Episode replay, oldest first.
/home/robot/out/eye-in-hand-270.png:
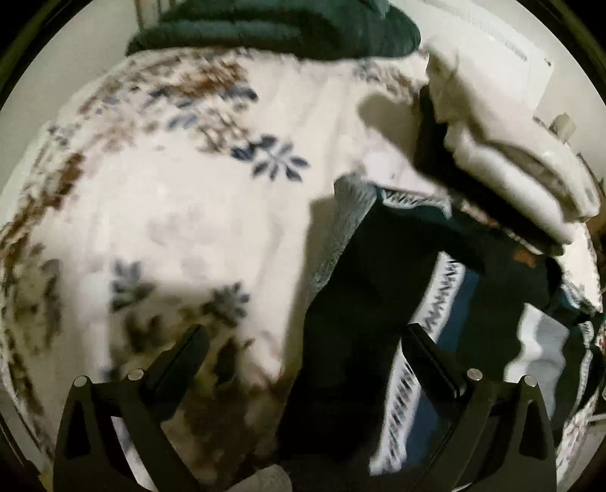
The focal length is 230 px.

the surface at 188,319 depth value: 17.6 centimetres
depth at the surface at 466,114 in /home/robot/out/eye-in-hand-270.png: 18.7 centimetres
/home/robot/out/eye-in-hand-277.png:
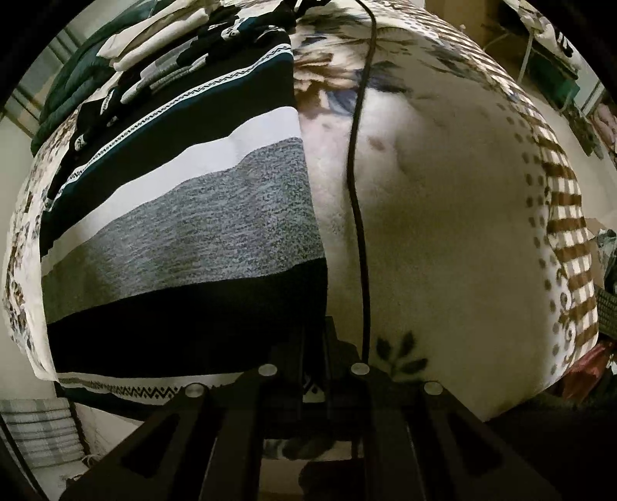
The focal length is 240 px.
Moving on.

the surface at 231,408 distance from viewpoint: 5.6 centimetres
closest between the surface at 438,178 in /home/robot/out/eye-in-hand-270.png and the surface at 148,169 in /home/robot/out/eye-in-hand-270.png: The surface at 148,169 in /home/robot/out/eye-in-hand-270.png
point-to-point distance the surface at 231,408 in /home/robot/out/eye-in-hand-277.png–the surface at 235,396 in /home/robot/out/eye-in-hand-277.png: 0.6 centimetres
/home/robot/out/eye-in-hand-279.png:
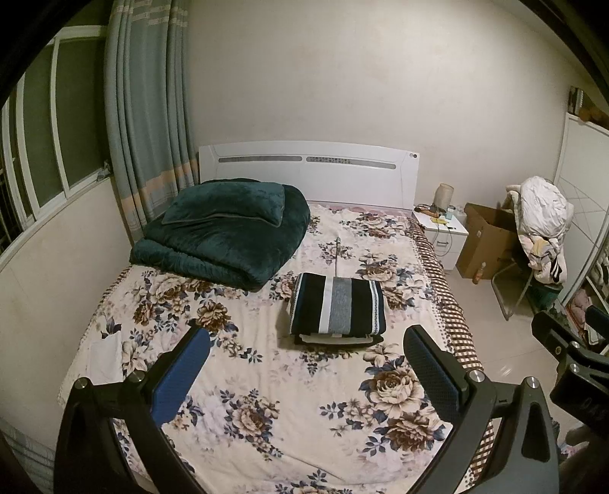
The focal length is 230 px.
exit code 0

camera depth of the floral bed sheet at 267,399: 55.9 centimetres
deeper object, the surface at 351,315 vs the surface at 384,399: The surface at 351,315
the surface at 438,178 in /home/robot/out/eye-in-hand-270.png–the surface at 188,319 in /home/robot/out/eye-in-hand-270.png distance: 34.7 centimetres
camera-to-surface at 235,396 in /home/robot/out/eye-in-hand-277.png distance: 6.2 centimetres
